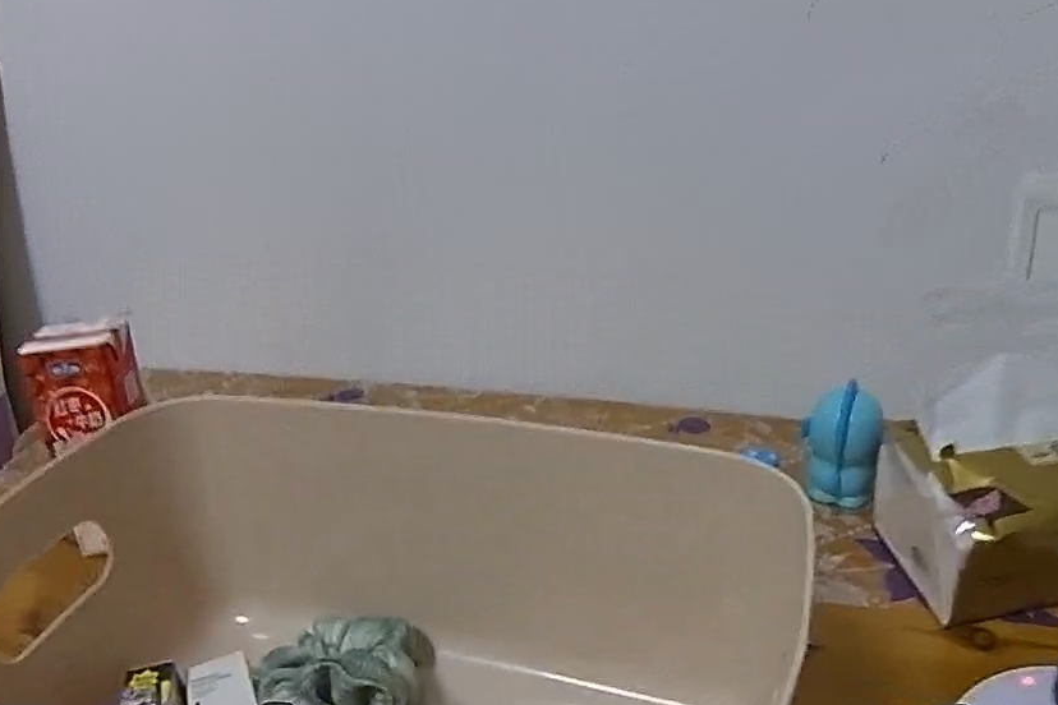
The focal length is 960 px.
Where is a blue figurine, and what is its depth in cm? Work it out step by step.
Position in the image: (843, 445)
Edge pixels: (842, 386), (842, 511)
Span in pixels = 511 - 386 = 125 px
True span ~ 7.1 cm
Depth = focal length * true span / span in pixels = 960 * 7.1 / 125 = 54.5 cm
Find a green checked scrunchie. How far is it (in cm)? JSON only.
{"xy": [352, 668], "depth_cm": 36.3}
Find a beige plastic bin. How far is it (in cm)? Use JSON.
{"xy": [511, 464], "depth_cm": 36.3}
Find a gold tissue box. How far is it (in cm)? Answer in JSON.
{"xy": [1035, 508], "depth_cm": 40.8}
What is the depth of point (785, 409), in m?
0.623
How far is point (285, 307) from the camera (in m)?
0.671
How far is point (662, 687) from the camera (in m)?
0.384
